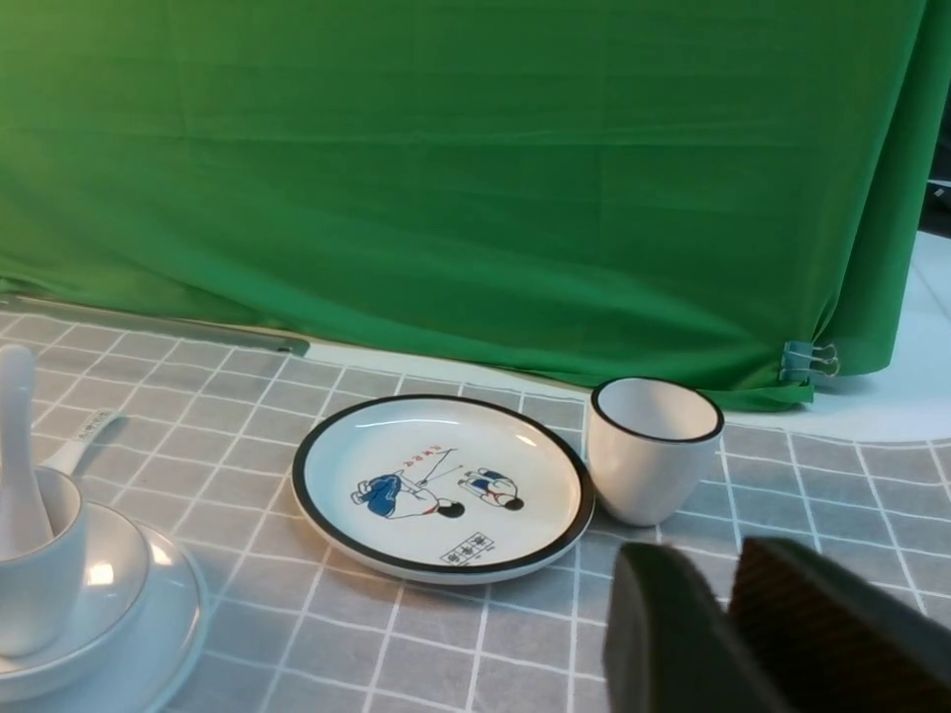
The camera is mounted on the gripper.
How wide do my fingers need to spread to hold the cup seen at column 655, row 429?
roughly 7.4 centimeters

The spoon seen at column 21, row 531 or the cup seen at column 655, row 429, which one's closer?
the spoon

Report the point-to-point distance between the plate seen at column 439, row 486 and the cup seen at column 655, row 429.
roughly 14.2 centimeters

From where this photo was taken, how far away is the plate seen at column 439, row 486?
roughly 59.0 centimeters

